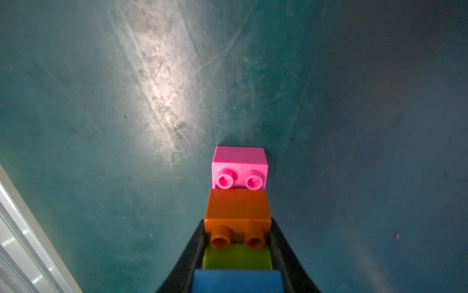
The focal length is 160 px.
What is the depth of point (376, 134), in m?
0.102
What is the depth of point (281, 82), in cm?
9.1
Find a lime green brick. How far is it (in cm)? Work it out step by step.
Location: (238, 257)
Edge pixels: (203, 256), (270, 257)
Span in pixels = √((270 - 203)² + (257 - 256)²) = 67 px
Real span ≈ 3.0 cm
Depth = focal length · real span / span in pixels = 160 · 3.0 / 67 = 7.2 cm
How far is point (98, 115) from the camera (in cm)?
10.1
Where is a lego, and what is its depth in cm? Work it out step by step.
Location: (239, 165)
Edge pixels: (211, 167), (267, 169)
Span in pixels = √((267 - 211)² + (169 - 167)²) = 56 px
Real span ≈ 3.1 cm
Depth = focal length · real span / span in pixels = 160 · 3.1 / 56 = 8.9 cm
